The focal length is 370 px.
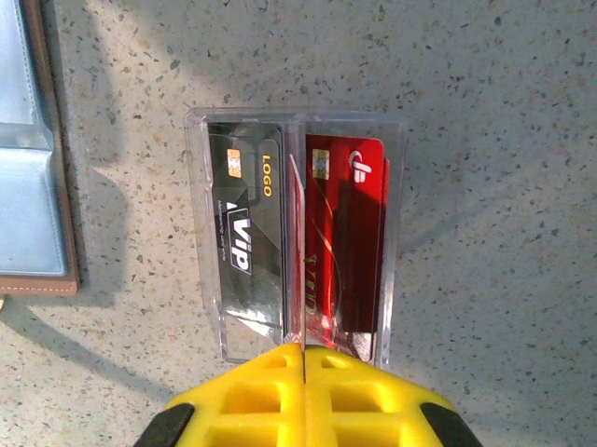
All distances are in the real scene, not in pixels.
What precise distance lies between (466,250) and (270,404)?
156mm

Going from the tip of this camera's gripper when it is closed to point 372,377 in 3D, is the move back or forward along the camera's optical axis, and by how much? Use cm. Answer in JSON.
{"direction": "back", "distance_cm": 2.2}

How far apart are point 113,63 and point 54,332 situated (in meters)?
0.150

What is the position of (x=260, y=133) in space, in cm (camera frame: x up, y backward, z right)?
(3.4, -13.2, -1.4)

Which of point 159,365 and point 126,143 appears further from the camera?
point 159,365

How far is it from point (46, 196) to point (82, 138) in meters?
0.032

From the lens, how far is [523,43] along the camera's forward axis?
0.529 ft

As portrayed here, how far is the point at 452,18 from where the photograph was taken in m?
0.157

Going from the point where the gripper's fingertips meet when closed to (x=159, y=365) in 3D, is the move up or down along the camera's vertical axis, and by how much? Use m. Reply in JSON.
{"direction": "down", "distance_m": 0.046}

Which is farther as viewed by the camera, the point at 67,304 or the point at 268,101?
the point at 67,304

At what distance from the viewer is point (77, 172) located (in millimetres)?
175

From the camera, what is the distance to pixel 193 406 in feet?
0.202

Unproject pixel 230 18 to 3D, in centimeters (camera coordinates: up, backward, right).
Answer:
(9.0, -15.5, -3.0)

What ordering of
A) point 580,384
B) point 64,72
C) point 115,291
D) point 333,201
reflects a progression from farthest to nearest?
point 580,384, point 115,291, point 64,72, point 333,201

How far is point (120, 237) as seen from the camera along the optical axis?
18.6cm

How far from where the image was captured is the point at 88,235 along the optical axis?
0.608 ft

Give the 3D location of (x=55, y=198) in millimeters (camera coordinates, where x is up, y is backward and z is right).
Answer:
(13, -171, -115)

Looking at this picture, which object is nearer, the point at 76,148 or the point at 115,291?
the point at 76,148

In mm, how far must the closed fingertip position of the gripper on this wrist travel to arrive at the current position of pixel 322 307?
62

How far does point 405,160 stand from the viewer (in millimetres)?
177

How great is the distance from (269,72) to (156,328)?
0.149 meters

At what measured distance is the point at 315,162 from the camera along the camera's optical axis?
5.46 inches

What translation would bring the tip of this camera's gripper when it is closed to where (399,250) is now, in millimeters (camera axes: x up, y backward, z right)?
(23, -100, 51)

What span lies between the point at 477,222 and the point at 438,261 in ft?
0.092

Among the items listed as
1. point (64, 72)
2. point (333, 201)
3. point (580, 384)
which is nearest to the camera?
point (333, 201)

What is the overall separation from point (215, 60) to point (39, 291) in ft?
0.485

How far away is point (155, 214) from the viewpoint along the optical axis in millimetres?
183
